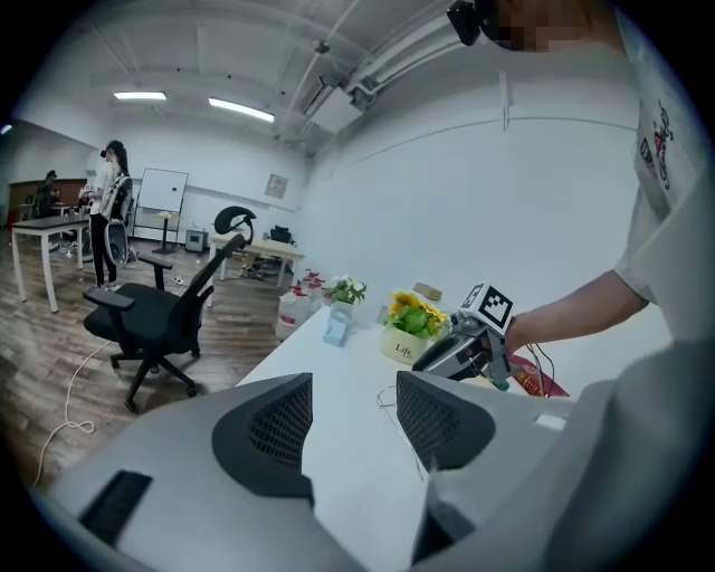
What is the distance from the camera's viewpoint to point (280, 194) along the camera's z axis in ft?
13.015

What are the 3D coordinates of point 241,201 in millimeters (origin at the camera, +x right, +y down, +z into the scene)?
(-2905, -2244, 3504)

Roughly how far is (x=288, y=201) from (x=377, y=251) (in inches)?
153.13

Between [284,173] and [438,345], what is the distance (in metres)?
5.160

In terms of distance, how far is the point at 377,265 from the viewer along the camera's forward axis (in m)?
1.562

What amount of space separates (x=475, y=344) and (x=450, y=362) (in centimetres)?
4.6

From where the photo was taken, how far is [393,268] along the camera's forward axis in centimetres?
138.8

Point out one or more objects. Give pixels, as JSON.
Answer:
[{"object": "glasses", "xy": [385, 396]}]

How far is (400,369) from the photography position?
1.250 feet

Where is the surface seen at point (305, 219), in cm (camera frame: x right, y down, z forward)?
(-118.2, -162.8, 362.6)

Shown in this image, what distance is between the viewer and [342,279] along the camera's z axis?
0.500 metres

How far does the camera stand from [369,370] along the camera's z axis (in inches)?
13.77

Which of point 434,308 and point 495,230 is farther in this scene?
point 495,230

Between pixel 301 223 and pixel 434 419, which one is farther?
pixel 301 223

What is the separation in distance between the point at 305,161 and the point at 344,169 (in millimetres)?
2540

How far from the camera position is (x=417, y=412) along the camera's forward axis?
0.076 metres

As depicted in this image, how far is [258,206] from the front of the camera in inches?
148.70

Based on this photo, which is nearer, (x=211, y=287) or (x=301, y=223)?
(x=211, y=287)
